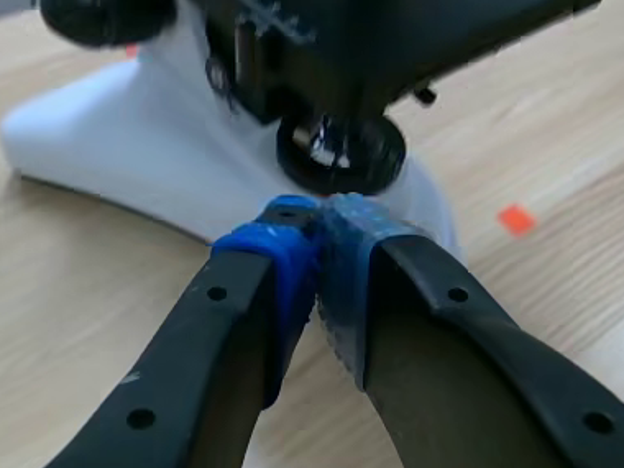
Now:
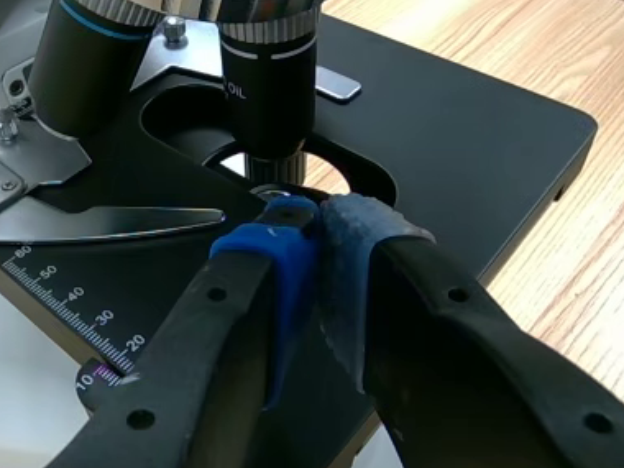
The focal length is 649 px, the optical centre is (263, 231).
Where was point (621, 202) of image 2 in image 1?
out of view
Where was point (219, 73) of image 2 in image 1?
out of view
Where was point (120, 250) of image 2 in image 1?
out of view
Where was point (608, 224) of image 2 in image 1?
out of view
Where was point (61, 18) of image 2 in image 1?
out of view
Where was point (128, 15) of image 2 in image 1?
out of view
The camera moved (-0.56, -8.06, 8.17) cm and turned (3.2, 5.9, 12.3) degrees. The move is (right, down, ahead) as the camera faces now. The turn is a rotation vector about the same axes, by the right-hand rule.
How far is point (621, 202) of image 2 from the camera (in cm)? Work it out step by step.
Match in image 1: out of view, so can't triangulate
Depth by eye ≈ 40.8 cm
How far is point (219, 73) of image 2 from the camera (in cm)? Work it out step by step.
Match in image 1: out of view, so can't triangulate
Depth by eye ≈ 20.1 cm
